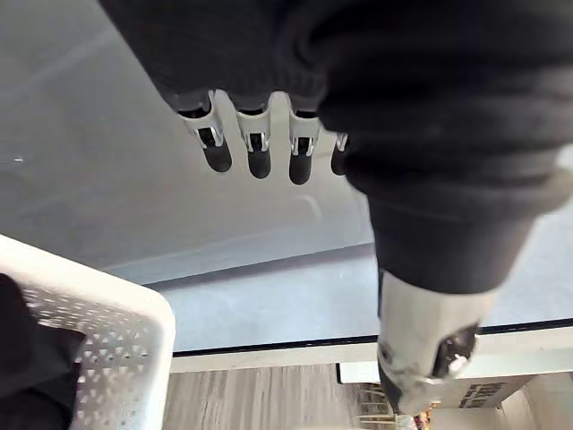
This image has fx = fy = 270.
Q1. Estimate the distance from the camera to the spot at pixel x=486, y=277.
A1. Relative to the camera, the spot at pixel x=486, y=277 sits at a depth of 2.7 inches.

Q2. What depth does the camera see the spot at pixel x=442, y=140 at?
A2. The spot at pixel x=442, y=140 appears at a camera distance of 1.9 inches.

Q3. Compare the depth of the spot at pixel x=64, y=67 and the spot at pixel x=391, y=314; which is closer to the camera?
A3. Between the spot at pixel x=64, y=67 and the spot at pixel x=391, y=314, the one more in the foreground is the spot at pixel x=391, y=314.

Q4. Depth-wise, the spot at pixel x=541, y=299 or the spot at pixel x=457, y=341: which comes first?
A4. Looking at the spot at pixel x=541, y=299 and the spot at pixel x=457, y=341, the camera sits closer to the spot at pixel x=457, y=341.

Q5. If you stretched a string from the spot at pixel x=486, y=277 straight to the spot at pixel x=391, y=314, how long would it be?
A5. The actual distance between the spot at pixel x=486, y=277 and the spot at pixel x=391, y=314 is close to 1.3 inches.

Q6. What's the distance to the spot at pixel x=402, y=235 from the camera position?
A6. The spot at pixel x=402, y=235 appears at a camera distance of 2.7 inches.

Q7. Compute the norm of the vector from the spot at pixel x=457, y=341 to the spot at pixel x=442, y=140.
A7. Measured point to point, the spot at pixel x=457, y=341 and the spot at pixel x=442, y=140 are 2.7 inches apart.

